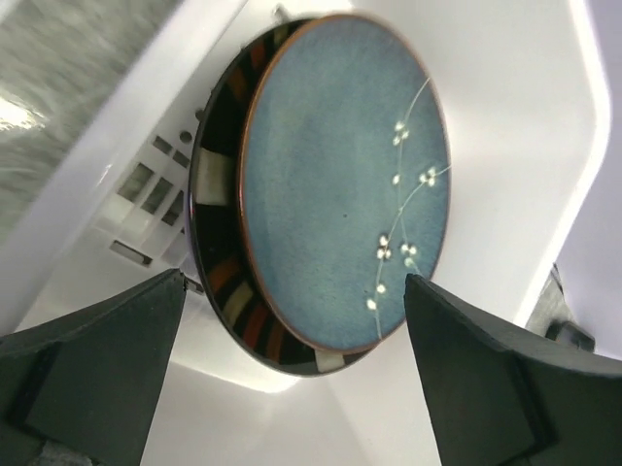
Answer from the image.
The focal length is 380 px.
the dark plate at x=243, y=311 left or right of hand: left
the blue plate at x=344, y=174 left-right relation to gripper: right
forward distance from the gripper tips along the tool axis to the blue plate at x=344, y=174: 11 cm
measured depth of the dark plate at x=243, y=311: 20 cm
